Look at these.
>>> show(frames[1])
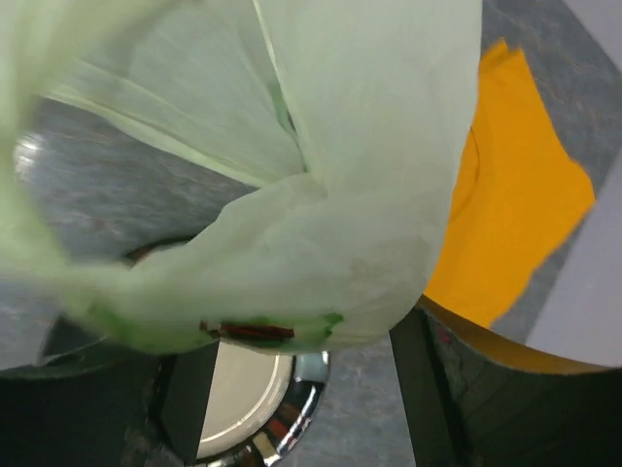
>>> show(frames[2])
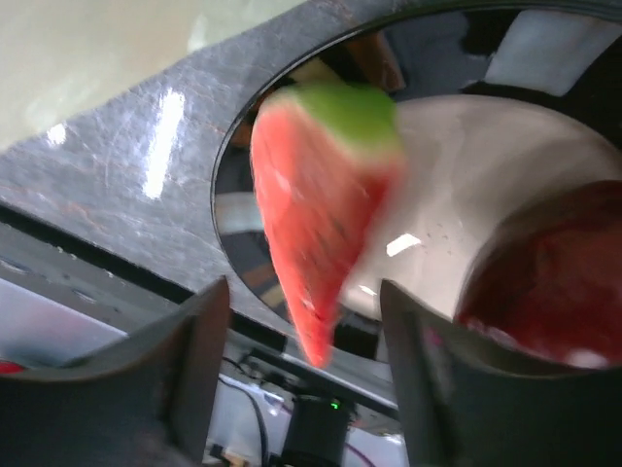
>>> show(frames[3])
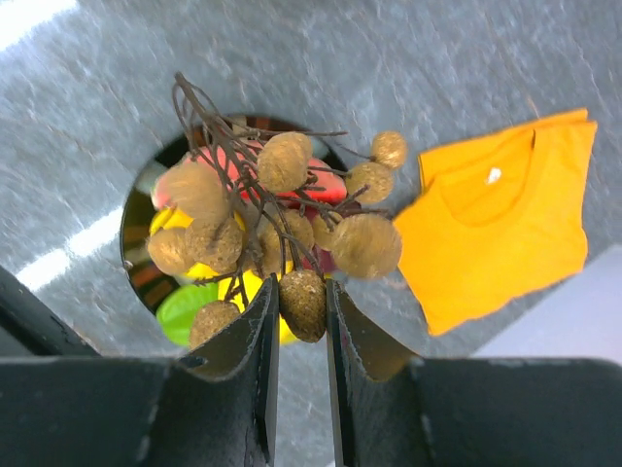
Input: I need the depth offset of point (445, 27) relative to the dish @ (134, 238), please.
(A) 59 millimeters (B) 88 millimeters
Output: (A)
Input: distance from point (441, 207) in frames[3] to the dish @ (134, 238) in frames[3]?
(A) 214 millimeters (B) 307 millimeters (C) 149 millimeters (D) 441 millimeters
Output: (B)
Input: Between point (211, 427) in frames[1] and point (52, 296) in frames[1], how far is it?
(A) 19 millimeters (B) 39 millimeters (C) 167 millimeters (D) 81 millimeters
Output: (C)
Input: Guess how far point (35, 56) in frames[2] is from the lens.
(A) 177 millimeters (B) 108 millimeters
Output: (A)
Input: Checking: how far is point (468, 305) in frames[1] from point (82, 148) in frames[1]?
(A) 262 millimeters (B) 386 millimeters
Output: (B)
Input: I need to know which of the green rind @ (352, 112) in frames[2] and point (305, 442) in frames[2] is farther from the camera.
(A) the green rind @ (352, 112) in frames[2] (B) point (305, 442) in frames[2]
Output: (B)
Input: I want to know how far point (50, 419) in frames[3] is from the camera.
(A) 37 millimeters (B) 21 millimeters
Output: (A)
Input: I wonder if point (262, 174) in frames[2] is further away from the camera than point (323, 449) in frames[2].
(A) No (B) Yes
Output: (A)
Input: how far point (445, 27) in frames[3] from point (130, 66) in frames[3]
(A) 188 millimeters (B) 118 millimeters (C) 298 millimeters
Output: (C)
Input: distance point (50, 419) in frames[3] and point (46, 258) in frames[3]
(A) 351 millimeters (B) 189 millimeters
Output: (A)
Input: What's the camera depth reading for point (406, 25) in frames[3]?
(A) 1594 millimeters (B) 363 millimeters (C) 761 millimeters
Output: (B)
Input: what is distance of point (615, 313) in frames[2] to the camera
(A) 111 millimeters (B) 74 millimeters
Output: (A)
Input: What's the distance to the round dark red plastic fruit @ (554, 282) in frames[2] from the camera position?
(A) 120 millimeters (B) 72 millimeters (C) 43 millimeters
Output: (A)
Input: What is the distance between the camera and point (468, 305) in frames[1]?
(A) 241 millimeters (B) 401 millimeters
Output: (B)
